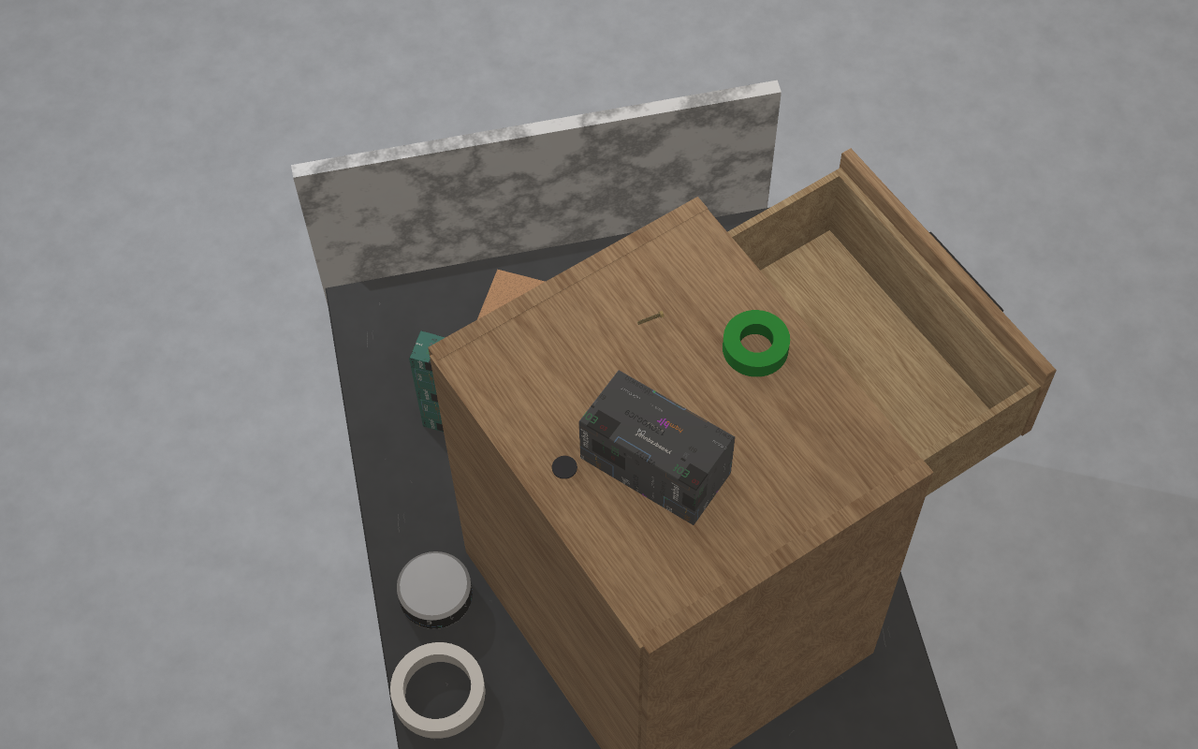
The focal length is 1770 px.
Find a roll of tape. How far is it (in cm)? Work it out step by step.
Location: (762, 328)
Endpoints: (723, 343), (789, 343)
Size in the image = 789 - 723 = 66 px
Physical size ≈ 6.3 cm
Depth = focal length × physical size / size in the image = 1770 × 6.3 / 66 = 169.0 cm
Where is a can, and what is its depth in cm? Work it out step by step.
Location: (434, 590)
Endpoints: (425, 553), (443, 626)
Size in the image = √((443 - 425)² + (626 - 553)²) = 75 px
Physical size ≈ 8.8 cm
Depth = focal length × physical size / size in the image = 1770 × 8.8 / 75 = 207.7 cm
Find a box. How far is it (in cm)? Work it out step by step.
Location: (656, 447)
Endpoints: (590, 407), (721, 485)
Size in the image = √((721 - 590)² + (485 - 407)²) = 152 px
Physical size ≈ 13.7 cm
Depth = focal length × physical size / size in the image = 1770 × 13.7 / 152 = 159.5 cm
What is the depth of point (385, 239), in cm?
235.3
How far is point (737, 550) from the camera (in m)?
1.587
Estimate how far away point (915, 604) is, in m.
2.817
